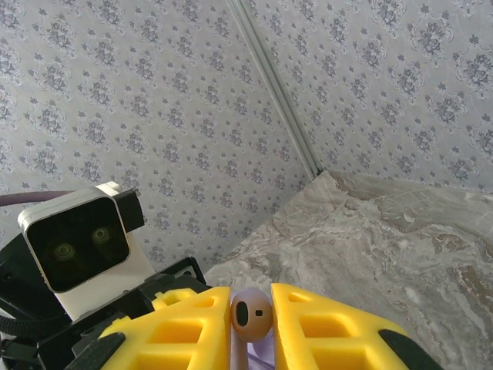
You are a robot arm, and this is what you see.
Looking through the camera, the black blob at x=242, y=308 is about 8.5 cm away.
